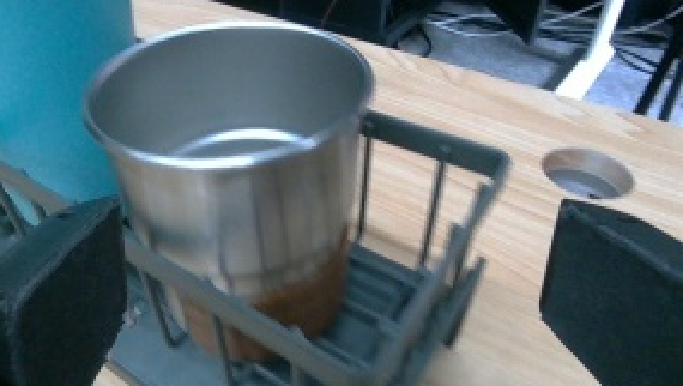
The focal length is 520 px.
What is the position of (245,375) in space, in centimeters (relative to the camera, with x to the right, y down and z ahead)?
(-3.6, 6.8, 19.0)

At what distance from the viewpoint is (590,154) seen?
0.345m

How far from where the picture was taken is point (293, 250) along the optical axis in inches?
5.55

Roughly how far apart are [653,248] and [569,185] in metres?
0.286

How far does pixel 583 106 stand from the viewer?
1.259ft

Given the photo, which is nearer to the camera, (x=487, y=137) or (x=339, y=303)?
(x=339, y=303)

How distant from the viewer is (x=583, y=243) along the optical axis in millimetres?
87

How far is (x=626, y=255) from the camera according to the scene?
0.259ft

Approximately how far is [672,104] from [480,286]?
1.100 metres

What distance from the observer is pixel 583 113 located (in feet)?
1.235

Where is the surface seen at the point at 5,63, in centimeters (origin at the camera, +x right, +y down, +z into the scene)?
(-10.1, -3.9, 14.7)

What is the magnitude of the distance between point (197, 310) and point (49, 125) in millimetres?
82

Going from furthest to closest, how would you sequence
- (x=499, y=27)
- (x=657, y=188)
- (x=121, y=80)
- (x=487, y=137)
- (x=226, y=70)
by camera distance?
(x=499, y=27) → (x=487, y=137) → (x=657, y=188) → (x=226, y=70) → (x=121, y=80)

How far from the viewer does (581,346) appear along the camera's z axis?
8.8 cm

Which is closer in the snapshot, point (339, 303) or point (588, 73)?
point (339, 303)

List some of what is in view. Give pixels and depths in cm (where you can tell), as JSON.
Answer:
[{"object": "teal cup", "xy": [13, 49], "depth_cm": 14.5}, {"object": "silver cup", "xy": [243, 157]}, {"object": "rack", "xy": [427, 276]}]

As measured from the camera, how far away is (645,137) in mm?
356

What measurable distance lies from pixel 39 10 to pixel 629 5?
209.8 centimetres
